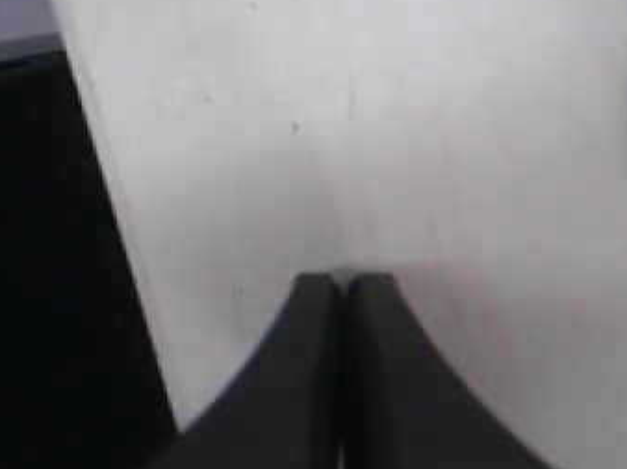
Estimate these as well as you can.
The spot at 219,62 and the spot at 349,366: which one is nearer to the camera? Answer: the spot at 349,366
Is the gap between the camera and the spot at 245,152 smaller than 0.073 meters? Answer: no
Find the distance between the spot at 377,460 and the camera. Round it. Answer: about 0.08 meters
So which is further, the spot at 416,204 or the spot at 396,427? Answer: the spot at 416,204
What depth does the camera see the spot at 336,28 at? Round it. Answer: about 0.13 meters
